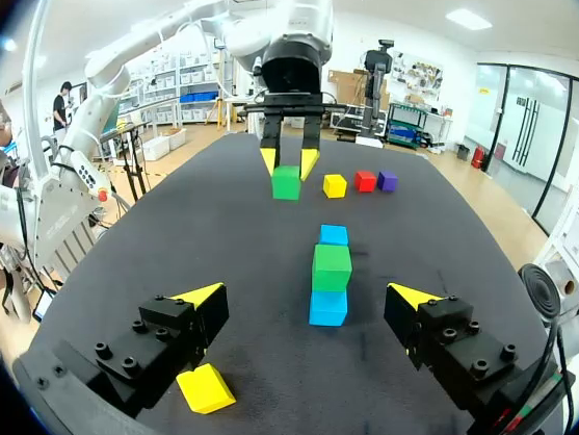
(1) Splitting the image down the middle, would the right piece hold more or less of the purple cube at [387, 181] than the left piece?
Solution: More.
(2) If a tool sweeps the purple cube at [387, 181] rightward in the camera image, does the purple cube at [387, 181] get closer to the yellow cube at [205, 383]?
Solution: No.
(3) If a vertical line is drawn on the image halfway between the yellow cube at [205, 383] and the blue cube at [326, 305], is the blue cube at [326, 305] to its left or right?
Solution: Right.
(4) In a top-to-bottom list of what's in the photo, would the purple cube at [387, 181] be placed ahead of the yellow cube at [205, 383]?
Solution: Yes.
